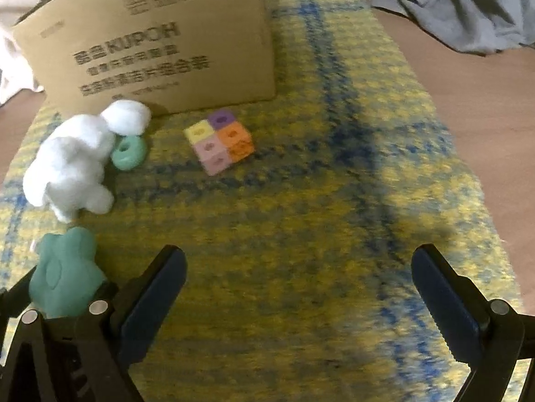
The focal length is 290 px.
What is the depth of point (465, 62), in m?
0.289
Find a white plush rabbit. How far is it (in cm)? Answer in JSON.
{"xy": [64, 175], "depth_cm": 15.5}
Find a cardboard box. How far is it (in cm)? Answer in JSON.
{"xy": [164, 25], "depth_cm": 17.2}
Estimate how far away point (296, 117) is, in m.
0.233
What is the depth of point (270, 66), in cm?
22.0
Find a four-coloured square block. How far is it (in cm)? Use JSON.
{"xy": [220, 142], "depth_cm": 19.9}
